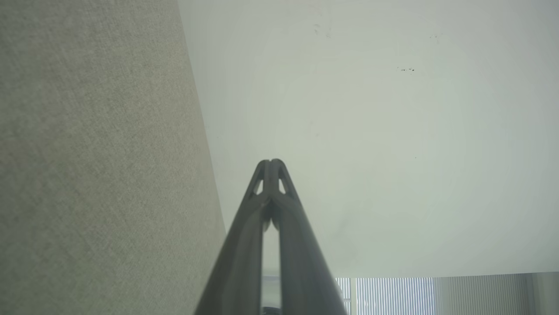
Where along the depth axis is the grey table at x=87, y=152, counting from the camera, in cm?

15.4 cm.

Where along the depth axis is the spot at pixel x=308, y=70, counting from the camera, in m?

0.573 m.

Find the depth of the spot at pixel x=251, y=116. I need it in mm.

648 mm.

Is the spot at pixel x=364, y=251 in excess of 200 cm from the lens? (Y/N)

N.

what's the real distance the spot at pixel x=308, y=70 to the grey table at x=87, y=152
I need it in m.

0.522 m.

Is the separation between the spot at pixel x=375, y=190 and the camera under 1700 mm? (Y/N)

Y.

